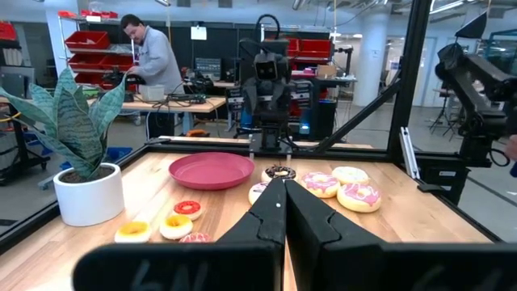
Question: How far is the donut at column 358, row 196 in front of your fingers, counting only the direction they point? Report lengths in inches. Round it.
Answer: Still 13 inches.

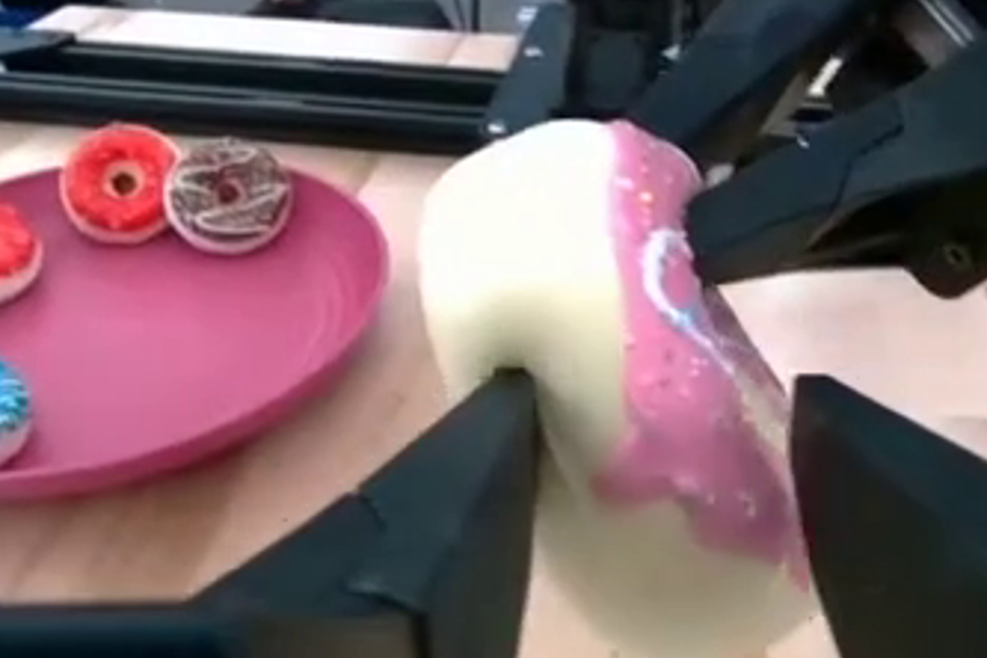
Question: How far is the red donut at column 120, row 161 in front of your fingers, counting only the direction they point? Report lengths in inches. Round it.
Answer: Still 11 inches.

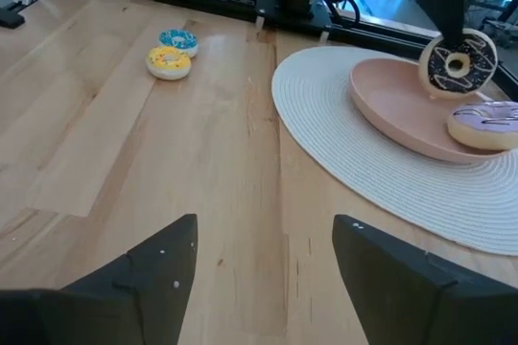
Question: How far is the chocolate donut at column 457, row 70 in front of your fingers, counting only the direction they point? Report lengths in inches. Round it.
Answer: Still 11 inches.

